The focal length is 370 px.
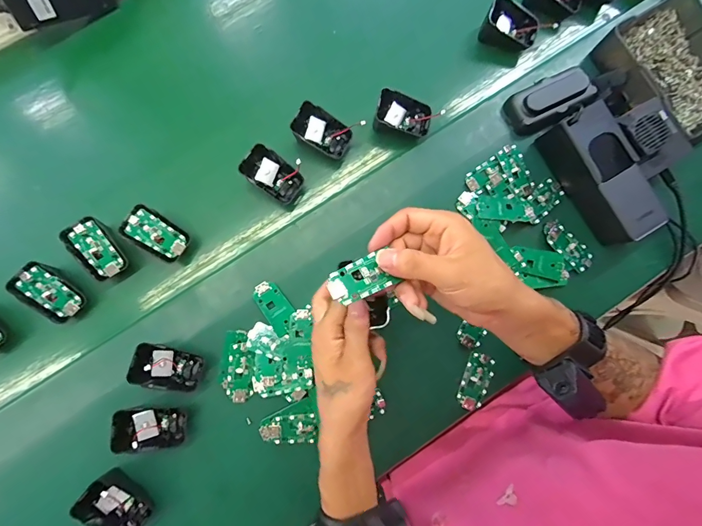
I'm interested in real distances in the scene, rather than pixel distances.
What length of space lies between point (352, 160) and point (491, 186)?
0.172 metres

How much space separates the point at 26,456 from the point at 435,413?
47.1cm

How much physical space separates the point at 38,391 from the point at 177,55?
0.486 m

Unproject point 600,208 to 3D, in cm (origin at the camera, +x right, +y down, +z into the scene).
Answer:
(28.7, -6.3, 42.7)

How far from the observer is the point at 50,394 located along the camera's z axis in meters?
0.427

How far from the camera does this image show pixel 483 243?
298mm

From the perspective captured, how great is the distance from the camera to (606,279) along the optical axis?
44.8 cm

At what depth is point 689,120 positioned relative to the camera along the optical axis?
0.457 meters

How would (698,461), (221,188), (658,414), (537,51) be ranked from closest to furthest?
1. (698,461)
2. (658,414)
3. (537,51)
4. (221,188)

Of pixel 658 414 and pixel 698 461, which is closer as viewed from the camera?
pixel 698 461

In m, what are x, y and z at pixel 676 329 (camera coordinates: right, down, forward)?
(0.993, 0.202, 1.133)

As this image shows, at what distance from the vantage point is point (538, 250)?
44.2 centimetres

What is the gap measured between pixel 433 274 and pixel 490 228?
0.615 feet

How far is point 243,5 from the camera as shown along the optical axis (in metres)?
0.495

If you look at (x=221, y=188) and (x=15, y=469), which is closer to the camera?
(x=15, y=469)

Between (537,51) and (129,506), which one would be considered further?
(537,51)

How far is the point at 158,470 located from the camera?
413 mm

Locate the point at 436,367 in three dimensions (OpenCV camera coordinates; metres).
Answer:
(0.100, 0.122, 0.435)

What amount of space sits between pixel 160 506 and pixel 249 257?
0.292m

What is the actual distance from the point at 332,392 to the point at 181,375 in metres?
0.197

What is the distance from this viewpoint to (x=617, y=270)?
44.9 cm

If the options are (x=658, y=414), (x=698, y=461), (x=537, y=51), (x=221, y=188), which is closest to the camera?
(x=698, y=461)

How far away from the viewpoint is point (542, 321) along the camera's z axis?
0.307m
